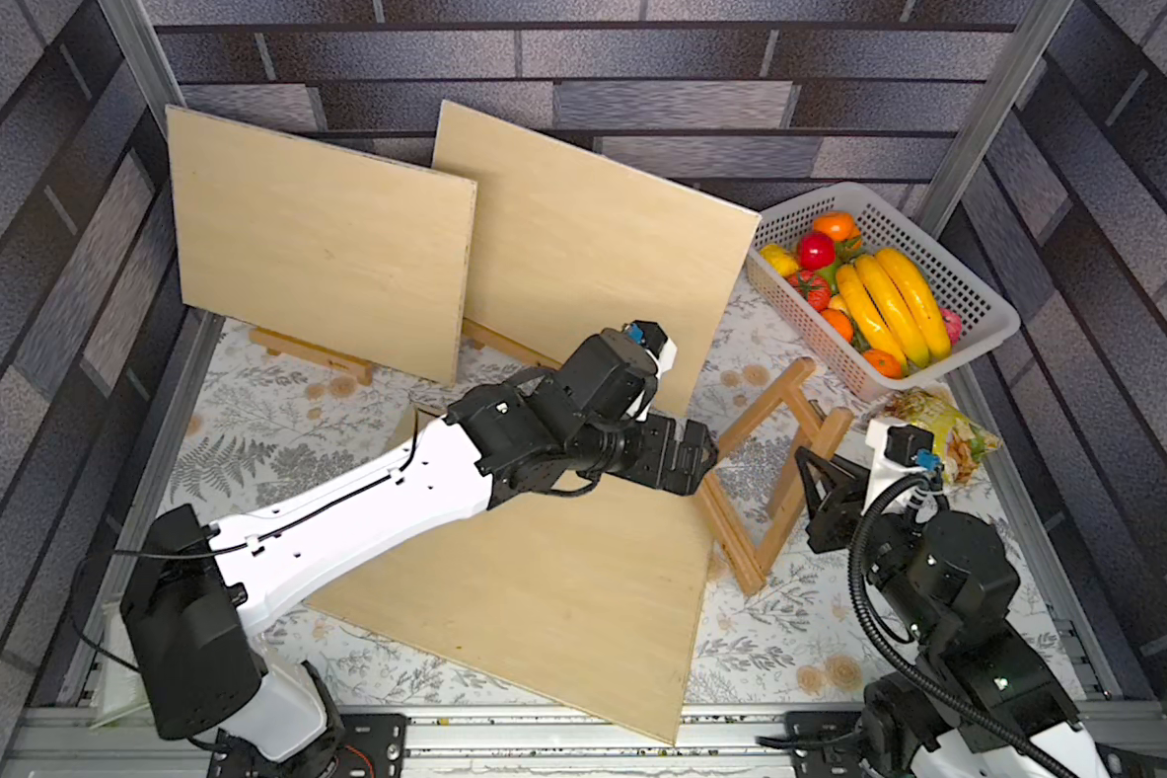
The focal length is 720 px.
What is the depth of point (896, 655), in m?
0.534
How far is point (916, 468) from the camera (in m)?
0.632
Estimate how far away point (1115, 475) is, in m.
0.841
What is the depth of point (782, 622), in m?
0.845
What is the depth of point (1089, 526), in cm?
88.5
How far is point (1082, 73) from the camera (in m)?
0.896
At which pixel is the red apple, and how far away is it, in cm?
(817, 248), 107.1 cm
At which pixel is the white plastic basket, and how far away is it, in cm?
(870, 290), 105.3 cm
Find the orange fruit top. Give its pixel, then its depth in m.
(840, 226), 1.130 m
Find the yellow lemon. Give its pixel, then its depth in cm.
(774, 252), 112.5 cm
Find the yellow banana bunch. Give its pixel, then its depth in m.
(889, 296), 1.035 m
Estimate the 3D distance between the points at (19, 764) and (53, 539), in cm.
22.9
